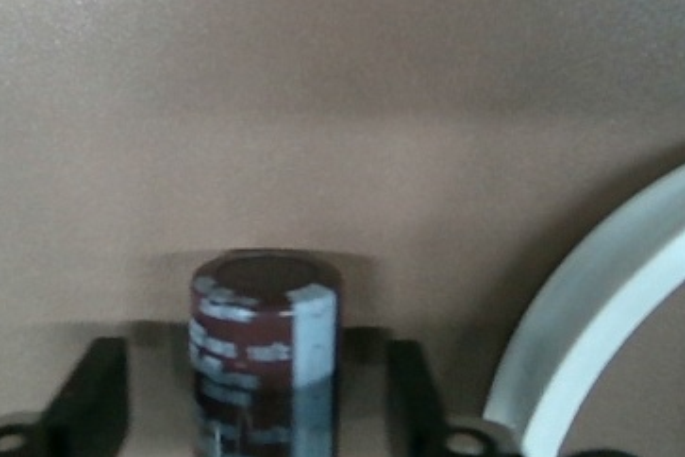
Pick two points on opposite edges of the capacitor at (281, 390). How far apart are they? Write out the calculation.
Real size ≈ 2.6 cm
Opposite edges: (193, 390), (338, 390)
Apparent size = 338 - 193 = 145 px
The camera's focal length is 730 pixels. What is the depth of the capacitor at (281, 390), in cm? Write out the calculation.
Depth = focal length × real size / apparent size = 730 × 2.6 / 145 = 13.1 cm
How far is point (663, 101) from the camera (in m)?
0.147
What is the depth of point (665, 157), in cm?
14.9
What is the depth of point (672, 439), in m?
0.160
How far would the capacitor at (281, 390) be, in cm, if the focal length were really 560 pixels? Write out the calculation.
Depth = focal length × real size / apparent size = 560 × 2.6 / 145 = 10.0 cm
